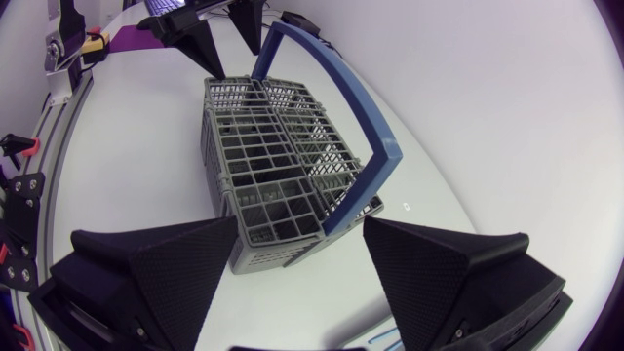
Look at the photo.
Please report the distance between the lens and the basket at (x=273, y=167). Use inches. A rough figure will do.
Close to 8 in.
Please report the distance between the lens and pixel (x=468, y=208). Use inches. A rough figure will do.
Close to 20 in.
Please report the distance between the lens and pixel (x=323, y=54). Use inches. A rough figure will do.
Close to 6 in.
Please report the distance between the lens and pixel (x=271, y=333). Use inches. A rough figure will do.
Close to 8 in.
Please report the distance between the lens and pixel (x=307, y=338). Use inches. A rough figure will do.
Close to 8 in.
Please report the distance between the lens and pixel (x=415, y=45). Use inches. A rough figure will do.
Close to 24 in.
